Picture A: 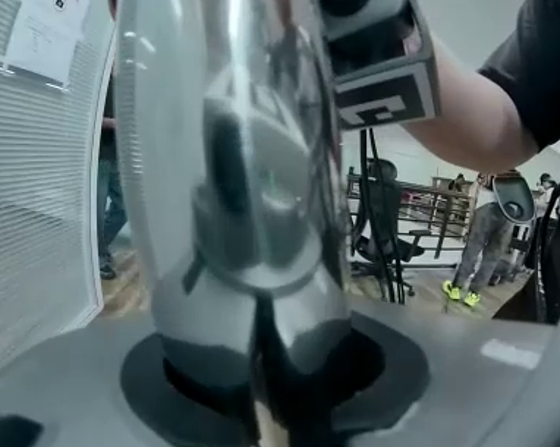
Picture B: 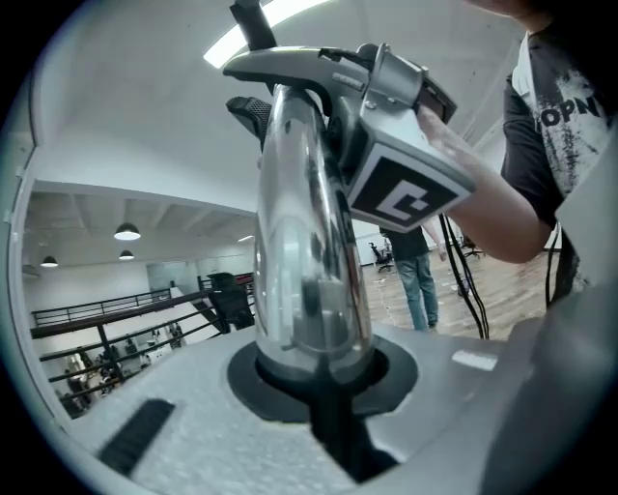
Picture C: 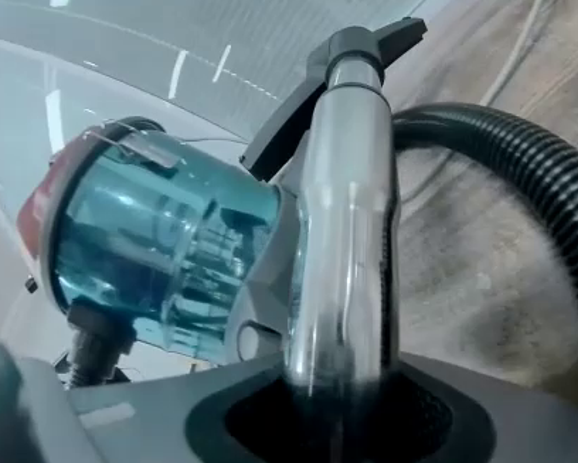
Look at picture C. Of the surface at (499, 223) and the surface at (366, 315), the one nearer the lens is the surface at (366, 315).
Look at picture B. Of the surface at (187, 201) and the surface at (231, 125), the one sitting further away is the surface at (231, 125).
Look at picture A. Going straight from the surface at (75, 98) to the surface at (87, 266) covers 883 millimetres.
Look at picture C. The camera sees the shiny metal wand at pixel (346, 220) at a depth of 79 millimetres.
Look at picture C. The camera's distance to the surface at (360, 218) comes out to 78 millimetres.
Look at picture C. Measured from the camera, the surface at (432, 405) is 49 millimetres away.
